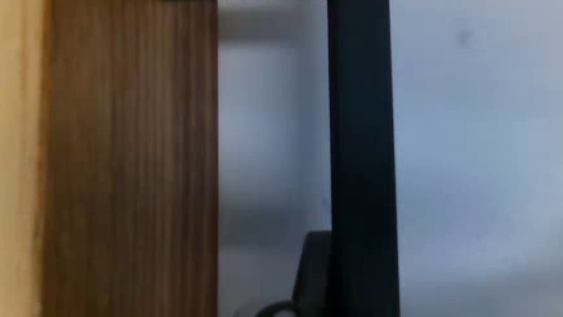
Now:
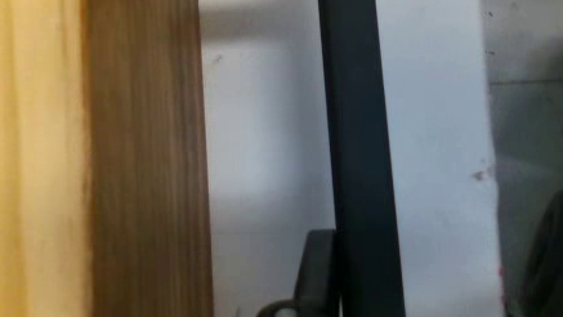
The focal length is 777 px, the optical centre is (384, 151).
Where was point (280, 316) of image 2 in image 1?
on the gripper
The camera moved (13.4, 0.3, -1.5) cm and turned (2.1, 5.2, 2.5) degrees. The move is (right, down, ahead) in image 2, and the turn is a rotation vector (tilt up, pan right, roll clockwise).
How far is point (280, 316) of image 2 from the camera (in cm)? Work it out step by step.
In image 1: it moves with the camera, so can't triangulate
Estimated depth ≈ 13.7 cm
